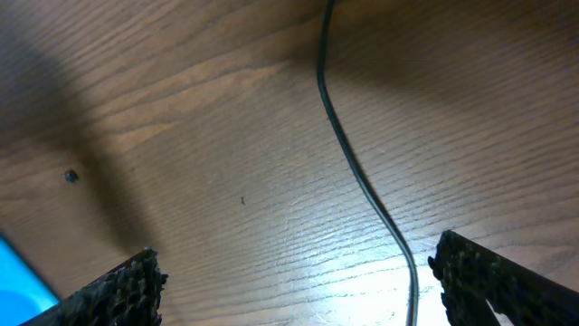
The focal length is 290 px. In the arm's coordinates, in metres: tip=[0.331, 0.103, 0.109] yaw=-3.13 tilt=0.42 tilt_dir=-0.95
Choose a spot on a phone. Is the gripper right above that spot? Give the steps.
Phone: pixel (29, 298)
Spot straight below the gripper: (328, 196)
Gap right in the picture: about -0.169 m
Gap up in the picture: about -0.056 m
Picture right, in the arm's axes = (cos(yaw), sin(yaw)) = (cos(-3.13), sin(-3.13)) = (-1.000, -0.012)
Picture up, in the arm's axes = (-sin(yaw), cos(yaw)) = (0.012, -1.000)
Move = gap right * picture right + gap up * picture up = -0.169 * (-1.000, -0.012) + (-0.056) * (0.012, -1.000) = (0.168, 0.058) m
Target = tip + move = (0.331, 0.103) + (0.168, 0.058) = (0.499, 0.161) m
Distance to move = sqrt(0.168^2 + 0.058^2) = 0.178 m
Lined up (within 0.02 m)? 0.178 >= 0.02, so no
